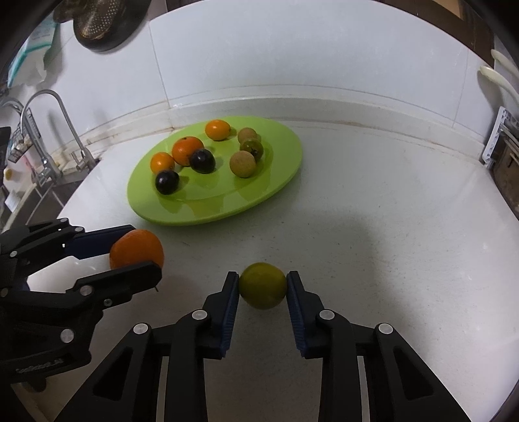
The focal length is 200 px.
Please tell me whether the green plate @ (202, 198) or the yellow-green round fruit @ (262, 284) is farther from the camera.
the green plate
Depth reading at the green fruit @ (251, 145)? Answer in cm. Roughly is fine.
21 cm
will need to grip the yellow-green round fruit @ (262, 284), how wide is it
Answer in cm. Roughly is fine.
3 cm
